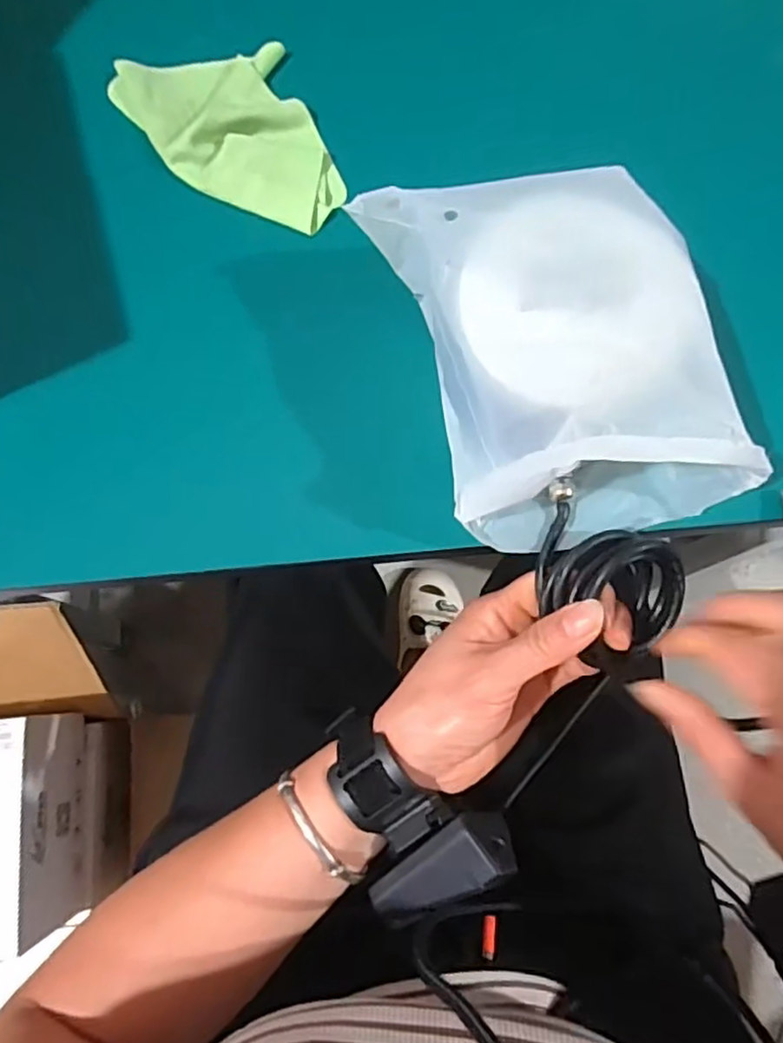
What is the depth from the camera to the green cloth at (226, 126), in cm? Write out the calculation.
Edge pixels: (115, 61), (343, 204)
Real size across the line of sight: about 15.4 cm
Apparent size = sqrt((343 - 115)^2 + (204 - 61)^2) = 269 px
Focal length: about 660 px
Depth = focal length * real size / apparent size = 660 * 15.4 / 269 = 37.8 cm
